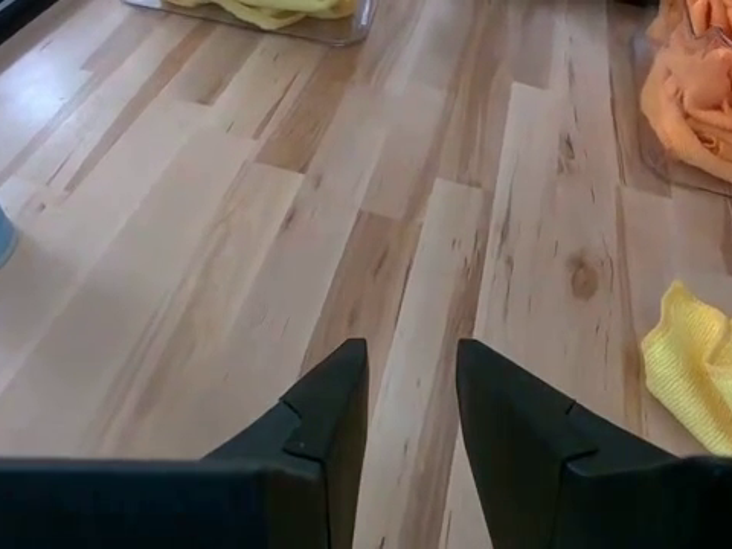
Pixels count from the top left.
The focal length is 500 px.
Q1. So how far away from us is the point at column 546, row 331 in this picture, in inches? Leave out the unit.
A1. 11.5

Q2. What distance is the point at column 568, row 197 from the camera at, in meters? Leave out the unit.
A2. 0.360

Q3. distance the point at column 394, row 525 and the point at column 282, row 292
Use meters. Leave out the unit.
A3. 0.139

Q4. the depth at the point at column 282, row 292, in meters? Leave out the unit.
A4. 0.291

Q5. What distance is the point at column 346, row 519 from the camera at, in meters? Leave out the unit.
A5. 0.076

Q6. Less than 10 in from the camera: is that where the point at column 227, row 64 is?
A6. no

